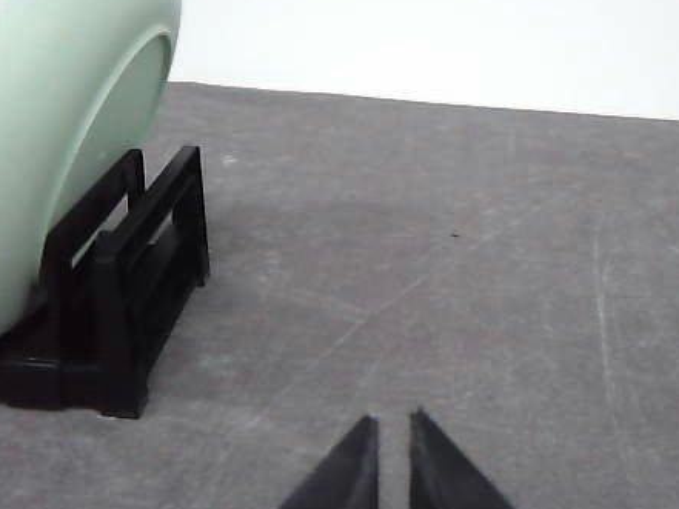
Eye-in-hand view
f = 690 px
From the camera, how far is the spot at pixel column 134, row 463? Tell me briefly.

Somewhere near 28.1 cm.

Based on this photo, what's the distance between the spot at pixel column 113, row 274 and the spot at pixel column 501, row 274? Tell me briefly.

Roughly 23.5 cm in a straight line.

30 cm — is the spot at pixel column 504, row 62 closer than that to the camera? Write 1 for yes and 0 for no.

0

